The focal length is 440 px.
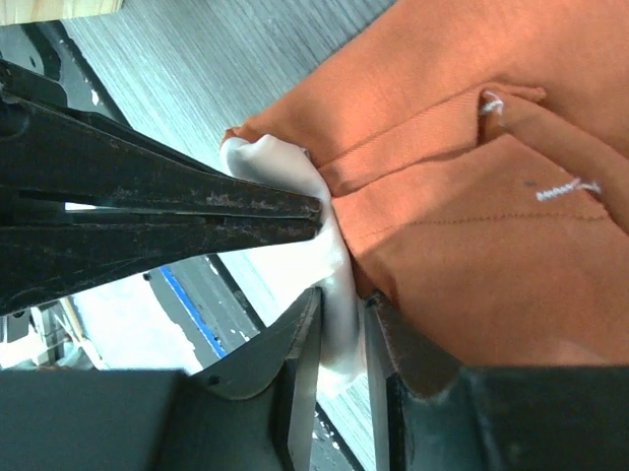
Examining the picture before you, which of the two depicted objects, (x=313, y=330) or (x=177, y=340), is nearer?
(x=313, y=330)

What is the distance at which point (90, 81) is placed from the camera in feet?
0.80

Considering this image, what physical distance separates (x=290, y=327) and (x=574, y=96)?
0.08 metres

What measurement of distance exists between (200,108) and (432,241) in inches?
4.52

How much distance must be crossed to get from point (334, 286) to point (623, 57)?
0.301ft

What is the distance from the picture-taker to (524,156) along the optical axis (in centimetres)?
8.6

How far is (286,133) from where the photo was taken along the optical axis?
0.467 feet

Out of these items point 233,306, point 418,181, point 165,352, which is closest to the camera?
point 418,181

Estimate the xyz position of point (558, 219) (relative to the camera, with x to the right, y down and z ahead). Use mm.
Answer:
(50, -3, 86)

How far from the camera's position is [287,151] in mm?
137

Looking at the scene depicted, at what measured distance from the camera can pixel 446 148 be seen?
9.8cm

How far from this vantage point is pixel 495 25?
84 millimetres

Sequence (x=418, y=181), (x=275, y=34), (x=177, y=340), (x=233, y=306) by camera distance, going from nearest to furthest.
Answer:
(x=418, y=181)
(x=275, y=34)
(x=233, y=306)
(x=177, y=340)

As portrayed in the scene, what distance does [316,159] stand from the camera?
0.14 meters

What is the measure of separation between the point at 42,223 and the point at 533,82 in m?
0.10

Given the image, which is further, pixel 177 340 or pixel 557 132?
pixel 177 340

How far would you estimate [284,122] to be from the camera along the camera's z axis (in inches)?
5.54

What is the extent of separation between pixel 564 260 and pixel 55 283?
0.337 ft

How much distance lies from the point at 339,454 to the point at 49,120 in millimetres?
210

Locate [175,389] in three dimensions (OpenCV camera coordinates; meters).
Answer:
(-0.012, 0.013, 0.038)

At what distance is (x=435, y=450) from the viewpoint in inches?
1.91

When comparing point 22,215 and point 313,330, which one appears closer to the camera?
point 22,215

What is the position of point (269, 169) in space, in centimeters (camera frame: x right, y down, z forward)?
(-1.3, -2.0, 13.7)
